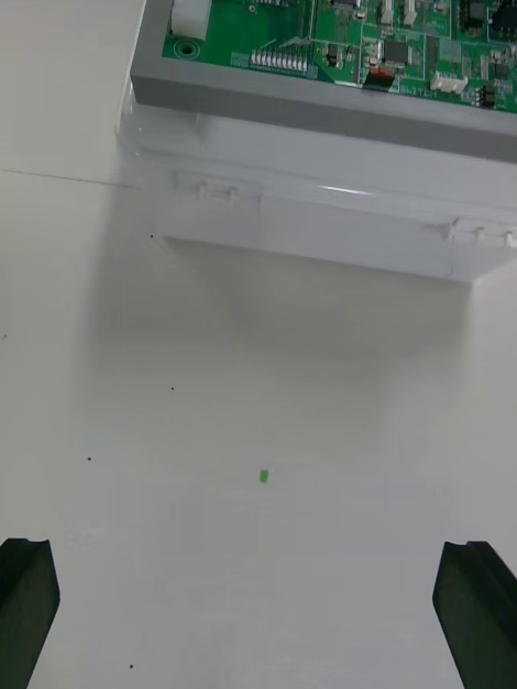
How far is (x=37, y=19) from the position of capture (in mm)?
344

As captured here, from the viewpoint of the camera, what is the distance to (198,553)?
0.267 metres

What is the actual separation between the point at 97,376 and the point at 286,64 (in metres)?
0.211

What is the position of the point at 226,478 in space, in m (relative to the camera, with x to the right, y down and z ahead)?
(-0.021, 0.087, 0.279)

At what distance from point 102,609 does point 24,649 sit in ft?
0.681

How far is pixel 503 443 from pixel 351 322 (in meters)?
0.135

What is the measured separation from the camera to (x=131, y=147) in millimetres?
208

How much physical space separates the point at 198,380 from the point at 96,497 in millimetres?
97

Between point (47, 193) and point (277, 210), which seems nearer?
point (277, 210)

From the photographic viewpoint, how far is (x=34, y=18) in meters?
0.344

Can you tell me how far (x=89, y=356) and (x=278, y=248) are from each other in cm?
14.9

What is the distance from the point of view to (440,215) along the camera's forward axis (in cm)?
22.5

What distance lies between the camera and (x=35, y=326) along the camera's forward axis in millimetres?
287

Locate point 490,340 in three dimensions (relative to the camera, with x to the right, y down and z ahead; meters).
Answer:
(0.170, -0.003, 0.319)

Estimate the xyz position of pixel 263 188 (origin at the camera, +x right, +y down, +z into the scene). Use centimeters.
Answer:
(0.2, -7.9, 21.8)

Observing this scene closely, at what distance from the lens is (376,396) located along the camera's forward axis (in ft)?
0.989

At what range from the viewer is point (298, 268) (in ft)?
1.040

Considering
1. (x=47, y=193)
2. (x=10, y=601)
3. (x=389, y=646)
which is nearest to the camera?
(x=10, y=601)

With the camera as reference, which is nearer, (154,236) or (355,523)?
(355,523)

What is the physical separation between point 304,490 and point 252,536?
44 mm

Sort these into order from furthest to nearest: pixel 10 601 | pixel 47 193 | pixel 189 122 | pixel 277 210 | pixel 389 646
pixel 47 193 > pixel 389 646 > pixel 277 210 > pixel 189 122 > pixel 10 601

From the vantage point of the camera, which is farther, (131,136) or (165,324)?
(165,324)

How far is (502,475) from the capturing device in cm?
29.7
